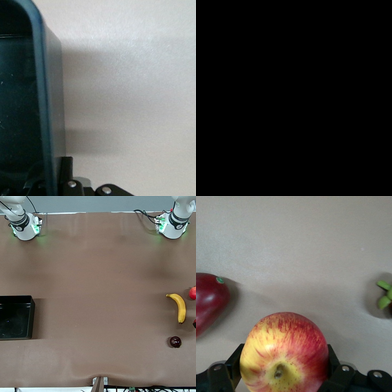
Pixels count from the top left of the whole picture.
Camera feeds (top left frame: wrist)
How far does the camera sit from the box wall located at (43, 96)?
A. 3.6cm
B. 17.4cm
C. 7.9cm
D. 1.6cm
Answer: C
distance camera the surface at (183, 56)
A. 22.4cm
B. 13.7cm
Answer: A
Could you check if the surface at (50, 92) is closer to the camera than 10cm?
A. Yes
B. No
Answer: A
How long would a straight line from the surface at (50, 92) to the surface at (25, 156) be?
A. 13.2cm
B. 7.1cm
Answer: A
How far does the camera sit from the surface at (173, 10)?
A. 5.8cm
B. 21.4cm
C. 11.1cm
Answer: B
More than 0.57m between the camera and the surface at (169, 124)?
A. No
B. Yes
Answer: A
